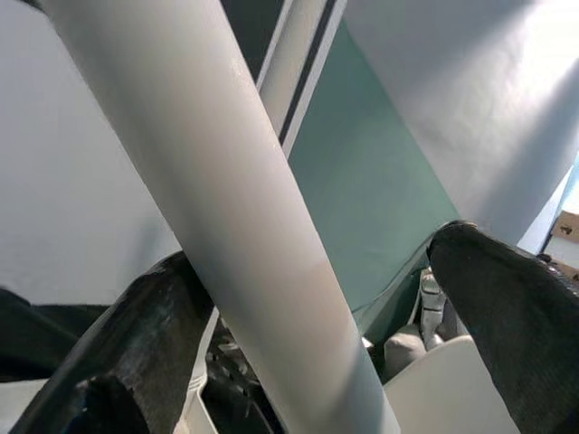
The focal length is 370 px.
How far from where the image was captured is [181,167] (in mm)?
71

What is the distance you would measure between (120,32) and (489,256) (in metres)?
0.086

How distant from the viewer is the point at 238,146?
72 mm

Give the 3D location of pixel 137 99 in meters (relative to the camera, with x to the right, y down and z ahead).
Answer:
(-0.029, -0.022, 0.068)

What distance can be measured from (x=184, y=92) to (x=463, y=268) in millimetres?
73

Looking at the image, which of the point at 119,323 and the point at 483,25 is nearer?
the point at 119,323

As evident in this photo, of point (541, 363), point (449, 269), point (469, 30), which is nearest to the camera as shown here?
point (541, 363)

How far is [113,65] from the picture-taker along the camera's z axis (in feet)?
0.217

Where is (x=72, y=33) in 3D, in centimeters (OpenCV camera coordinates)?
(-3.9, -3.3, 6.5)

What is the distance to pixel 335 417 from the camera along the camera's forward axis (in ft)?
0.296

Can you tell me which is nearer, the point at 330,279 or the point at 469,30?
the point at 330,279

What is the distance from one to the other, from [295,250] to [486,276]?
0.139 feet

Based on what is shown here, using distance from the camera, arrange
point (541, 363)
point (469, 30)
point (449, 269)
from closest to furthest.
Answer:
point (541, 363)
point (449, 269)
point (469, 30)

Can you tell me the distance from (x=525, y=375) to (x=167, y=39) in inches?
3.45

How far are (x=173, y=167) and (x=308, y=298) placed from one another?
0.039 metres

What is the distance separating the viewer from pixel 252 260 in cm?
7.7

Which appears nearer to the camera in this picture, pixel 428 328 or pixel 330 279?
pixel 330 279

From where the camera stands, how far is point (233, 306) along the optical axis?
8.3 centimetres

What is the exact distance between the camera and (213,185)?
0.236 feet

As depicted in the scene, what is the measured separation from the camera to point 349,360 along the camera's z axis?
90 mm

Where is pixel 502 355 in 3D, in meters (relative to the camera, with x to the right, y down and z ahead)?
(0.042, 0.028, 0.072)

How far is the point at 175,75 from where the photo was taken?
0.066 metres

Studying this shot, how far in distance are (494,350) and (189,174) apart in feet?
0.232
